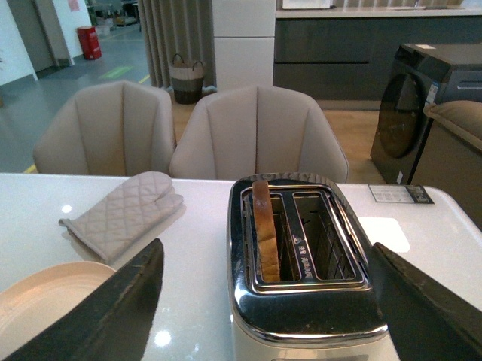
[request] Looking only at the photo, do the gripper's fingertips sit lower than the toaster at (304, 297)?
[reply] no
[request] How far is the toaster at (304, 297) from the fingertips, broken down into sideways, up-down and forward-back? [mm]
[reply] right by 48, down by 152, forward by 105
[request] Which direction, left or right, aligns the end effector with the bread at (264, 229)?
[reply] right
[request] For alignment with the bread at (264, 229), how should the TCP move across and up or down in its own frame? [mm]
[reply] right by 16, down by 129
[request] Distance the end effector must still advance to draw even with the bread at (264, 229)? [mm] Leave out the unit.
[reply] 172
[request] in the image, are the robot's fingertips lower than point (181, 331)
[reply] no
